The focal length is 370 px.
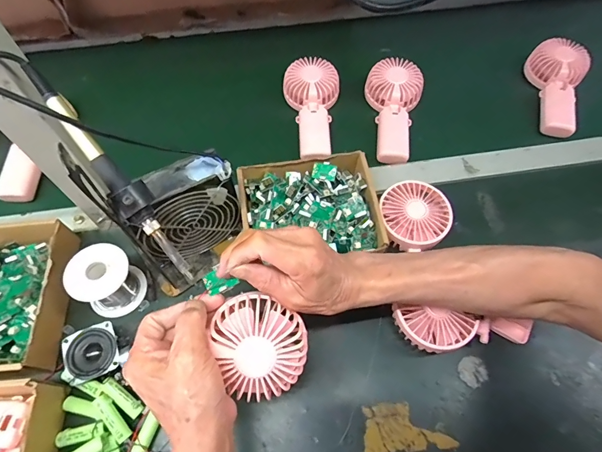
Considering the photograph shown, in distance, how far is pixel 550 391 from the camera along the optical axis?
0.398 metres

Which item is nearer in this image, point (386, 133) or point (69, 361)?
point (69, 361)

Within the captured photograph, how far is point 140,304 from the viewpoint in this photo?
43.8 centimetres

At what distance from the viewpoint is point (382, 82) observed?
1.862 ft

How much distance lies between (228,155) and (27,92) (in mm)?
289

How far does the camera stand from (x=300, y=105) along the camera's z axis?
1.890 ft

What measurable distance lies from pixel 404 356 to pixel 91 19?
72.6 cm

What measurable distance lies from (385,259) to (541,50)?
1.585 ft

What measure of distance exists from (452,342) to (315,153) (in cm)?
30.1

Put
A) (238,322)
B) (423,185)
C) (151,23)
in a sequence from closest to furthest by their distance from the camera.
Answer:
(238,322), (423,185), (151,23)

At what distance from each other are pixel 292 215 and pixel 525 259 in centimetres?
24.8

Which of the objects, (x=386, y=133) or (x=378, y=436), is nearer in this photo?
(x=378, y=436)

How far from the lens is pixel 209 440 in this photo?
26.2 centimetres

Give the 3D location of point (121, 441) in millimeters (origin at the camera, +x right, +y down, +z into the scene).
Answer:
(-175, 209, 364)

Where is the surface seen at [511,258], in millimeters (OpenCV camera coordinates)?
(197, 30, 345)

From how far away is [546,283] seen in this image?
1.077 feet

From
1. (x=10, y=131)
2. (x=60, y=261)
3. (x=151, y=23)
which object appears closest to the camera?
(x=10, y=131)

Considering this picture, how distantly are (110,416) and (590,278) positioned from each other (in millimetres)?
465

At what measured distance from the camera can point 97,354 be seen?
39.9 centimetres

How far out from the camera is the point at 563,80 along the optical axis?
0.573 meters

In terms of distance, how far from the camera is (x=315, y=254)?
295 mm

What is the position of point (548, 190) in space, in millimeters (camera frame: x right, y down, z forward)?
(335, -49, 500)
